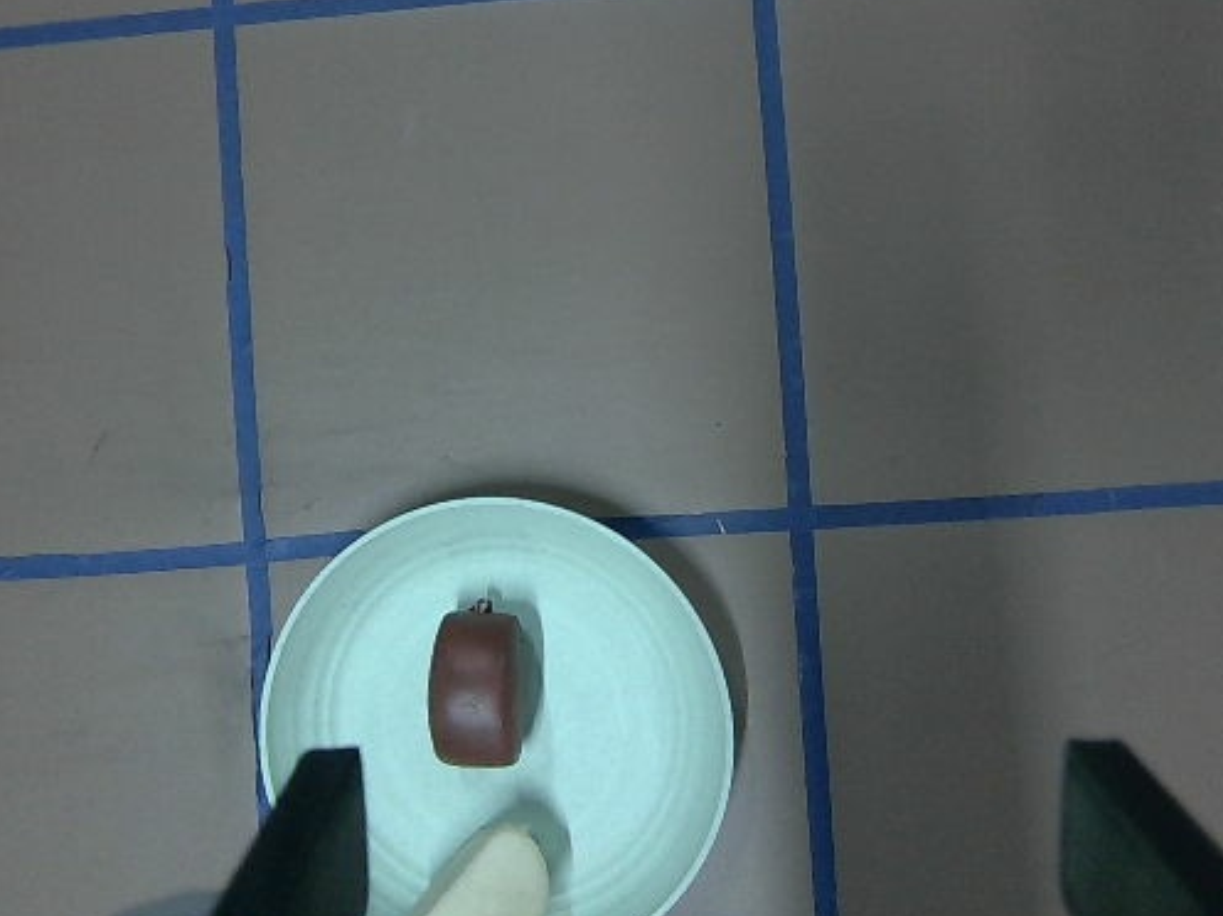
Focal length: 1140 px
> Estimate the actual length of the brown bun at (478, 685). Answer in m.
0.063 m
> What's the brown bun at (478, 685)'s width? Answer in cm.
3.6 cm
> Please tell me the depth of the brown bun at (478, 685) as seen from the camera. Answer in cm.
46.2 cm
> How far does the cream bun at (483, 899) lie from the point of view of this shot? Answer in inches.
18.1 in
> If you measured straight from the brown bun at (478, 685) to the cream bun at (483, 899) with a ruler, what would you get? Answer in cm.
8.6 cm
